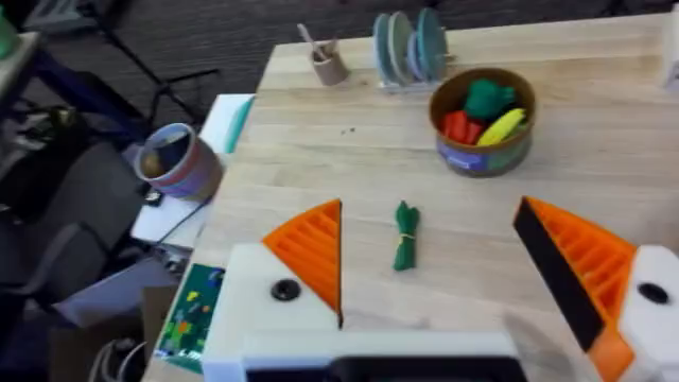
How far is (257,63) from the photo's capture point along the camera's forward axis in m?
2.305

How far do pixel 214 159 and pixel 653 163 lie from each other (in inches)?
31.26

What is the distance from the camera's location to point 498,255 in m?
0.524

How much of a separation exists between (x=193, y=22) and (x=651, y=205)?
293.9 centimetres

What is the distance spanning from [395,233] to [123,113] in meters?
2.253

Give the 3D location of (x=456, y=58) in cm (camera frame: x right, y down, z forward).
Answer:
(21.9, -24.8, 70.4)

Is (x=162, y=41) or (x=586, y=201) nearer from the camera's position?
(x=586, y=201)

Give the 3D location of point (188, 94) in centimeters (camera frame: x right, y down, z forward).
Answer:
(-91.5, -61.7, 238.7)

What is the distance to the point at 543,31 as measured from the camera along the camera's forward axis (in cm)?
66.7

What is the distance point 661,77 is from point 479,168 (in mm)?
295

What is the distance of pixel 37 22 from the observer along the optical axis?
10.373 ft

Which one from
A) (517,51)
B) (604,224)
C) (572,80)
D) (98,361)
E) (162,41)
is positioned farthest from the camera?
(162,41)

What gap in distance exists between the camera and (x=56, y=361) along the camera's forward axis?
77.6 cm

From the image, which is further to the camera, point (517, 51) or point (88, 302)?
point (88, 302)

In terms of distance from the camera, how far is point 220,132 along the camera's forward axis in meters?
1.192

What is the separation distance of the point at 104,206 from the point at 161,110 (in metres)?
1.057

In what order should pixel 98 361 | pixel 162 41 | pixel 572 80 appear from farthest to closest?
1. pixel 162 41
2. pixel 98 361
3. pixel 572 80

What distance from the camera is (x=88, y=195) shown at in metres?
1.508

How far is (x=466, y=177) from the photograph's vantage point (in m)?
0.590

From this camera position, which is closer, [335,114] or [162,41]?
[335,114]

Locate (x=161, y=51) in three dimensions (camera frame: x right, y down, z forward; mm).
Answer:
(-1228, -1008, 2715)

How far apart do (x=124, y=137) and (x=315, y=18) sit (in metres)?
1.340

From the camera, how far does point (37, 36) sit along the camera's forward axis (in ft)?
5.584
